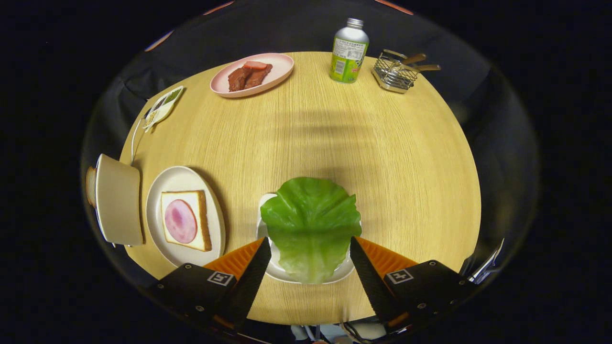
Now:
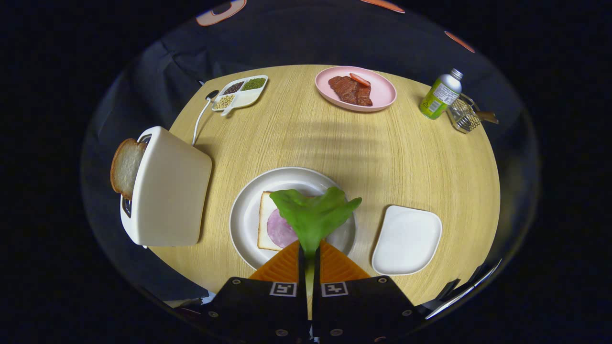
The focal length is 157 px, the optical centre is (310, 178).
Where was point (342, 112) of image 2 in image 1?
[231, 102]
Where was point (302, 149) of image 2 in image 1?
[190, 148]
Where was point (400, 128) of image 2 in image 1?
[293, 102]
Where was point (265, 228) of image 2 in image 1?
[165, 224]
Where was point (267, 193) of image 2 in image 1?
[164, 193]
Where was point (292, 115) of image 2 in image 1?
[190, 118]
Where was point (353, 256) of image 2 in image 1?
hidden
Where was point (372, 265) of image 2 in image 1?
hidden
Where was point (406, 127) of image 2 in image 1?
[303, 99]
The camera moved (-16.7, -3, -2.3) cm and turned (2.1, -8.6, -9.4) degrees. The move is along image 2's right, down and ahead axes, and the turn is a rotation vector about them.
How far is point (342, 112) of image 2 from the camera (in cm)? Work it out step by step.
Same point in image 1: (231, 102)
Lens distortion: too large to triangulate
Depth ~ 31.8 cm
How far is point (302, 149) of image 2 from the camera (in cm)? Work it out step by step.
Same point in image 1: (190, 148)
Lens distortion: too large to triangulate
Depth ~ 29.3 cm
